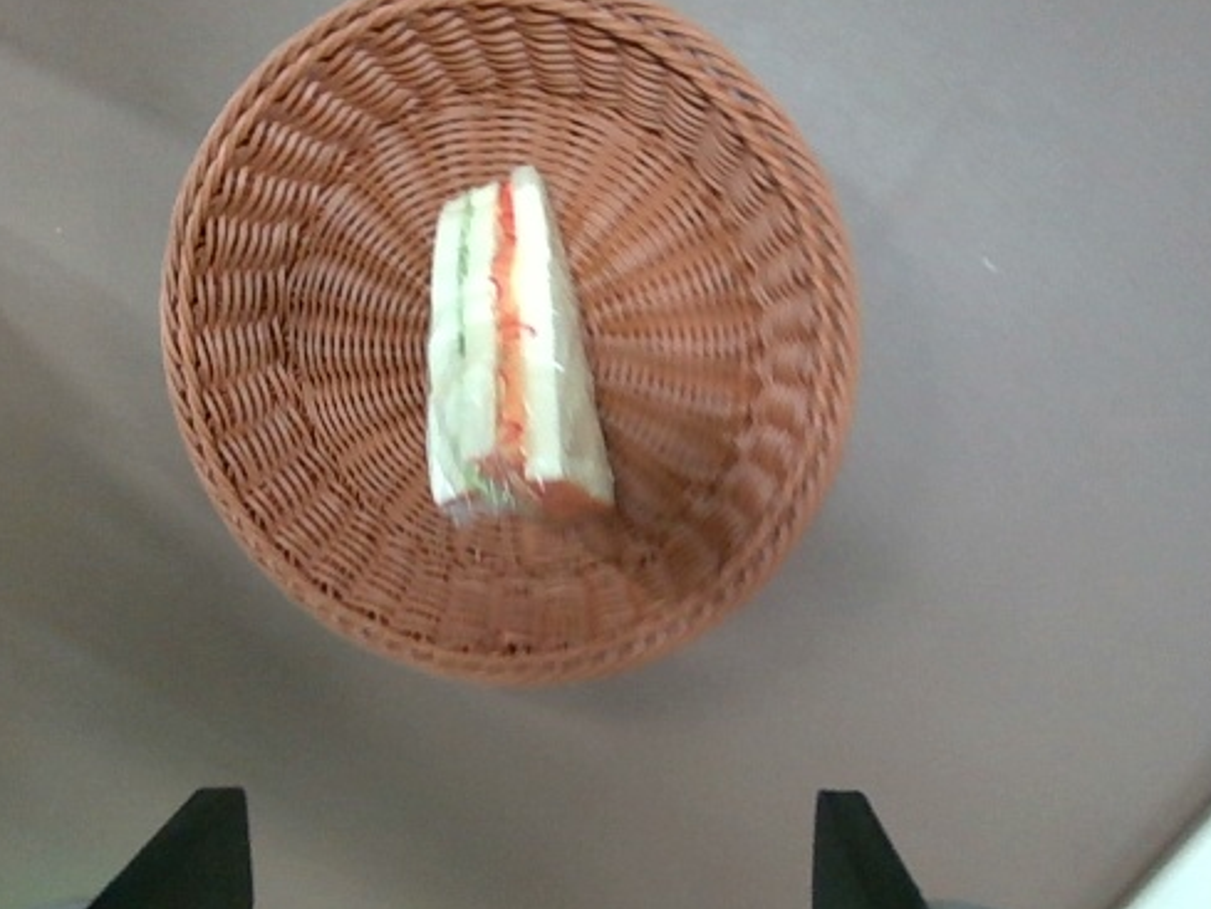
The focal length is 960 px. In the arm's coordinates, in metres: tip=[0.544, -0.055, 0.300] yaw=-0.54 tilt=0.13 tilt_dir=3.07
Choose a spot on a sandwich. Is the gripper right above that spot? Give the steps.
Sandwich: at (513, 419)
Going straight down, the gripper lands at: (655, 469)
Error right in the image ≈ -0.043 m
Error up in the image ≈ 0.038 m
Image right, in the arm's axes = (cos(yaw), sin(yaw)) = (cos(-0.54), sin(-0.54)) = (0.858, -0.514)
Image up, in the arm's axes = (-sin(yaw), cos(yaw)) = (0.514, 0.858)
Move = error right · image right + error up · image up = -0.043 · (0.858, -0.514) + 0.038 · (0.514, 0.858) = (-0.017, 0.055) m
New position = tip + move = (0.544, -0.055) + (-0.017, 0.055) = (0.527, 0.000) m
Distance to move = √((-0.017)² + 0.055²) = 0.058 m
Lined up (within 0.02 m)? 0.058 ≥ 0.02, so no
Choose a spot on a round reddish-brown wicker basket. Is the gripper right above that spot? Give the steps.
Round reddish-brown wicker basket: at (447, 80)
Going straight down, the gripper lands at: (655, 469)
Error right in the image ≈ -0.087 m
Error up in the image ≈ 0.169 m
Image right, in the arm's axes = (cos(yaw), sin(yaw)) = (cos(-0.54), sin(-0.54)) = (0.858, -0.514)
Image up, in the arm's axes = (-sin(yaw), cos(yaw)) = (0.514, 0.858)
Move = error right · image right + error up · image up = -0.087 · (0.858, -0.514) + 0.169 · (0.514, 0.858) = (0.012, 0.190) m
New position = tip + move = (0.544, -0.055) + (0.012, 0.190) = (0.556, 0.135) m
Distance to move = √(0.012² + 0.190²) = 0.190 m
Lined up (within 0.02 m)? 0.190 ≥ 0.02, so no
